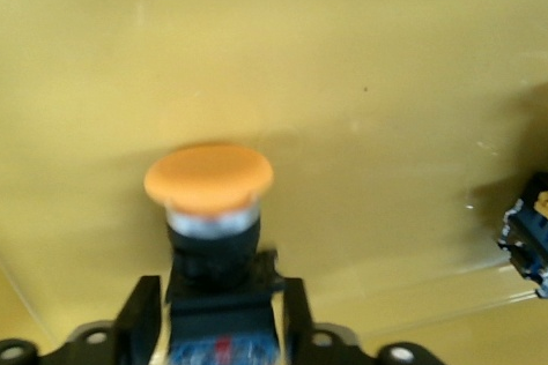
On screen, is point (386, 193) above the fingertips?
yes
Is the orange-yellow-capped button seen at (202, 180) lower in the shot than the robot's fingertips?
no
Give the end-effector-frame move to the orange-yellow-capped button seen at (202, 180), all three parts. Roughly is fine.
0.01 m left; 0.05 m up; 0.02 m back
